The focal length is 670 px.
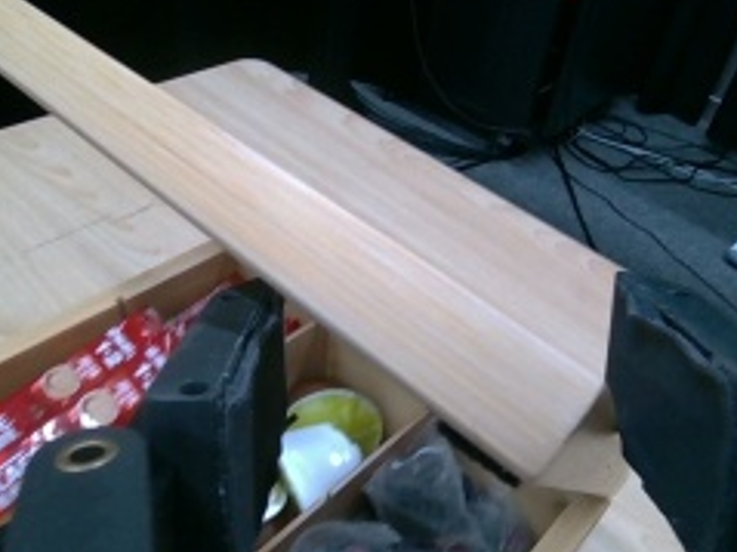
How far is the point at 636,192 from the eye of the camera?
1746mm

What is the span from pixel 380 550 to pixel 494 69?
5.031 ft

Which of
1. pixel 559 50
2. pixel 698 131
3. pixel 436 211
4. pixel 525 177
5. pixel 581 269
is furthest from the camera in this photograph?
pixel 698 131

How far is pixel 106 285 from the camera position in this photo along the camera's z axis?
425 mm

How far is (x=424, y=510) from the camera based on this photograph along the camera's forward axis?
252 mm

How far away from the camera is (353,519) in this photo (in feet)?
0.825

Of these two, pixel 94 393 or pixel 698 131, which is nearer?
pixel 94 393

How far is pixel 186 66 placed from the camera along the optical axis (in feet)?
5.103

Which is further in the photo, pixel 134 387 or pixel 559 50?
pixel 559 50

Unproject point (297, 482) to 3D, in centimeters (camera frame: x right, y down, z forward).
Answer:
(-2.8, 8.1, 26.5)

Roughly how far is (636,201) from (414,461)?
1621 millimetres

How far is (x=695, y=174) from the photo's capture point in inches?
72.50

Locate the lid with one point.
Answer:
(205, 183)

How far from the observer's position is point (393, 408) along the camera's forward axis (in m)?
0.315

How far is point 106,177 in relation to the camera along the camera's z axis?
0.510m

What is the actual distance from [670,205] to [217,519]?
6.053 feet

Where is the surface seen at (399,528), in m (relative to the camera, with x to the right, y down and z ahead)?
(0.012, 0.094, 0.249)

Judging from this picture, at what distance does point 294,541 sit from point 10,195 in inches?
14.45
